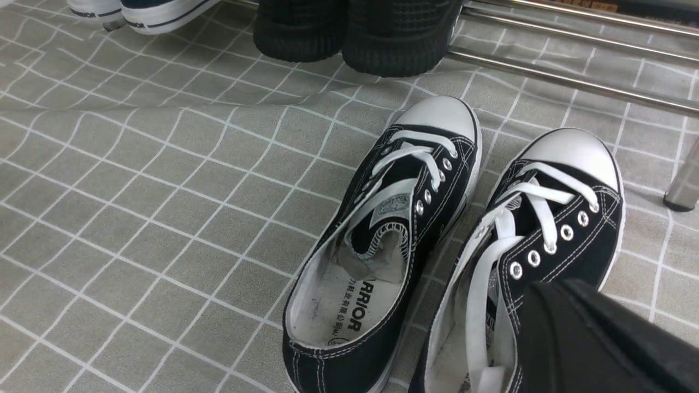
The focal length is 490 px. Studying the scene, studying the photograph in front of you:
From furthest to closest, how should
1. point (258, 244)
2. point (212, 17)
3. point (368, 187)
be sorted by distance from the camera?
point (212, 17), point (258, 244), point (368, 187)

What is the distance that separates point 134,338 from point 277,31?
271mm

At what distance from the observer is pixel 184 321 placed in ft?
1.180

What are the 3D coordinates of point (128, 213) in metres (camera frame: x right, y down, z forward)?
(-0.189, 0.011, 0.424)

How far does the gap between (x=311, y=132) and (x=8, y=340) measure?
29.0cm

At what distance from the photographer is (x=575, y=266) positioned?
30.4 centimetres

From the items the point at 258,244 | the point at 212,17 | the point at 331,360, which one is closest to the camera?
the point at 331,360

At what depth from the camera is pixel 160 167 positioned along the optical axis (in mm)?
452

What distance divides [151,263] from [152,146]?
0.130 metres

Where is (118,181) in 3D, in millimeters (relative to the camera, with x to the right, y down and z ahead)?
(-208, -17, 446)

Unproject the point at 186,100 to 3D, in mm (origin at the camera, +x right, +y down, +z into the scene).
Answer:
(-170, -105, 515)

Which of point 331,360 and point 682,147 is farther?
point 682,147

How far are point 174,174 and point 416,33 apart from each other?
243 millimetres

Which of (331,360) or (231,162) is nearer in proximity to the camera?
(331,360)

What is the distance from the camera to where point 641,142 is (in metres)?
0.418

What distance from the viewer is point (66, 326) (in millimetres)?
367

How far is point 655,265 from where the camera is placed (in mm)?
350

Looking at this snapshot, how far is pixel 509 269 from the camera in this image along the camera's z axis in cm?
27.9

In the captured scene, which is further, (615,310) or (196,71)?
(196,71)

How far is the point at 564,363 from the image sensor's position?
0.276 ft

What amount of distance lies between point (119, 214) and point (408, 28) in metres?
0.285

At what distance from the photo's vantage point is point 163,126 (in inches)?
19.12

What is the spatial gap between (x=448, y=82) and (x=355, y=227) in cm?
23.5
